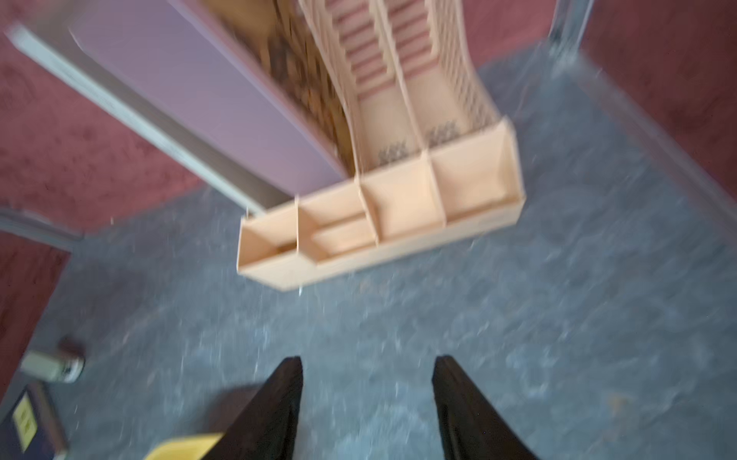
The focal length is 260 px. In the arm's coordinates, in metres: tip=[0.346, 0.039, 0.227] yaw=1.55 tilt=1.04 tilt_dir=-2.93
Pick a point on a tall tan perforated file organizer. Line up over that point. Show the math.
Tall tan perforated file organizer: pixel (399, 207)
Spot straight below the gripper: (439, 386)
Offset right in the picture ≈ -0.021 m
Offset up in the picture ≈ 0.186 m
Picture right, in the arm's axes = (cos(yaw), sin(yaw)) = (cos(1.55), sin(1.55)) = (0.021, 1.000)
Picture up, in the arm's axes = (-sin(yaw), cos(yaw)) = (-1.000, 0.021)
Move = offset right × picture right + offset up × picture up = -0.021 × (0.021, 1.000) + 0.186 × (-1.000, 0.021) = (-0.186, -0.017) m
New position = tip + move = (0.346, 0.039) + (-0.186, -0.017) = (0.160, 0.022) m
Distance to move = √((-0.186)² + (-0.017)²) = 0.187 m
Lined up before the move (within 0.02 m)? 0.187 ≥ 0.02, so no
